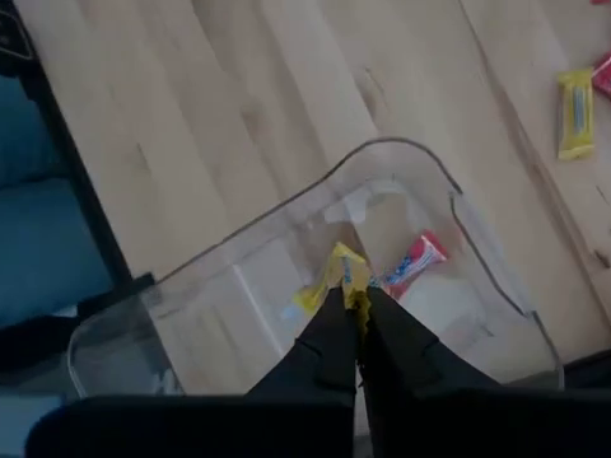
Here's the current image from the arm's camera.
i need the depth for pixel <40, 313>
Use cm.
67.8 centimeters.
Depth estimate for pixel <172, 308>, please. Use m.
0.356 meters.
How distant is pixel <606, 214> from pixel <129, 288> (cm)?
37.6 centimeters.
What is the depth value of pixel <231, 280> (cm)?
34.4 centimeters.
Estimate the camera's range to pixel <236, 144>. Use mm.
338 millimeters.
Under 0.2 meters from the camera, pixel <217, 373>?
No.
